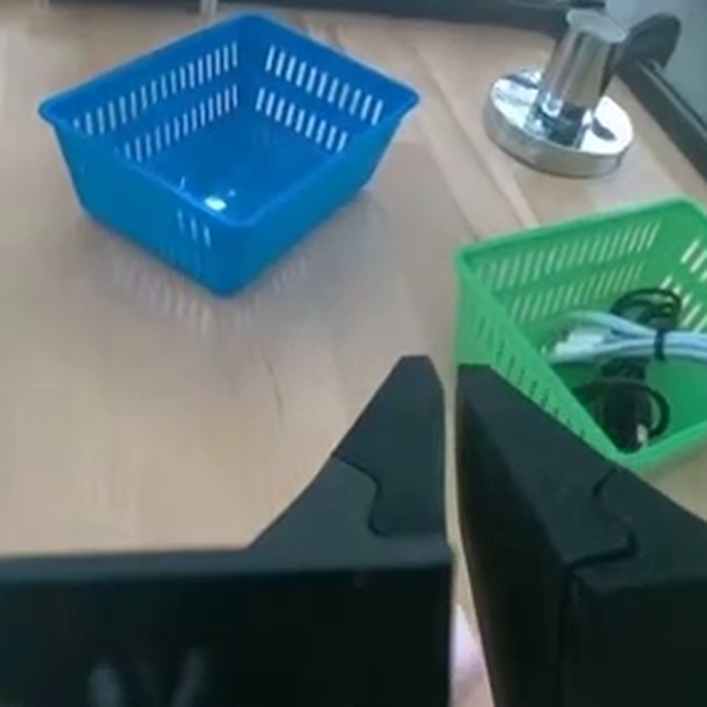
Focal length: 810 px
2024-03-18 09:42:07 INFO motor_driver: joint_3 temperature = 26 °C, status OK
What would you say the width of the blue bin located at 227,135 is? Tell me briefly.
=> Close to 12.4 centimetres.
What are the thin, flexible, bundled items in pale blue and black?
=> Cables
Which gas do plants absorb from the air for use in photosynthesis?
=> Plants absorb carbon dioxide for photosynthesis.
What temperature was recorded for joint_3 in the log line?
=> 26 °C
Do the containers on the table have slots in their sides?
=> Yes, the containers have slotted sides.
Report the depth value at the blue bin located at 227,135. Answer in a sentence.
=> It's roughly 45.2 centimetres from the lens.
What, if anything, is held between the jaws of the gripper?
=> Nothing
